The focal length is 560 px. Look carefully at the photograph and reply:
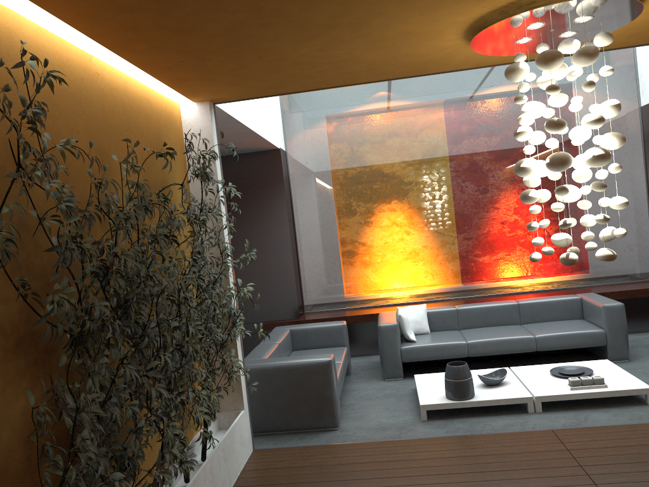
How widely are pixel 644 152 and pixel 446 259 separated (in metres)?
3.07

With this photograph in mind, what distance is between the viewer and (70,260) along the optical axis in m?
2.48

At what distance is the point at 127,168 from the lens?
325cm

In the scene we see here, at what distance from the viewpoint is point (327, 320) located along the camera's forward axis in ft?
25.4

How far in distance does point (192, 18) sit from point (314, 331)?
15.1ft

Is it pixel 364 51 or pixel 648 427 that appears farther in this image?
pixel 648 427

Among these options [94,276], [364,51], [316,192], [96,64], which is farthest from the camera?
[316,192]

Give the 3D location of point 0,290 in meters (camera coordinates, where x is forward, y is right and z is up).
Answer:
(2.29, -1.32, -0.19)

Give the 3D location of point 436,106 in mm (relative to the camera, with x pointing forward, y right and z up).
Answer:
(8041, 1600, 1963)

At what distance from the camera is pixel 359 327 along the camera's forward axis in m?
7.82

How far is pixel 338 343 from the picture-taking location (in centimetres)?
684

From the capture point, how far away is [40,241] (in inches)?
102

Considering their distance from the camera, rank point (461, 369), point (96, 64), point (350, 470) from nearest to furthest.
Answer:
point (96, 64)
point (350, 470)
point (461, 369)

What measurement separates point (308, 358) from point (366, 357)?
269cm

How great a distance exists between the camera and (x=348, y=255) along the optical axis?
8263mm

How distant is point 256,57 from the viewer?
12.0 feet

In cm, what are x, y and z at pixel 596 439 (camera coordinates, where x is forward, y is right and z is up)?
(430, 208, -150)

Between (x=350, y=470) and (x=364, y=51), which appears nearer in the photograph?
(x=364, y=51)

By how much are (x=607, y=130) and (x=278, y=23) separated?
20.7 feet

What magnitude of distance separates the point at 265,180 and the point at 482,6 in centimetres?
501

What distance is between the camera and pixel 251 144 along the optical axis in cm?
722

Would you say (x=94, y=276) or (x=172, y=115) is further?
(x=172, y=115)

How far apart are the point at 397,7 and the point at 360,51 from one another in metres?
0.73
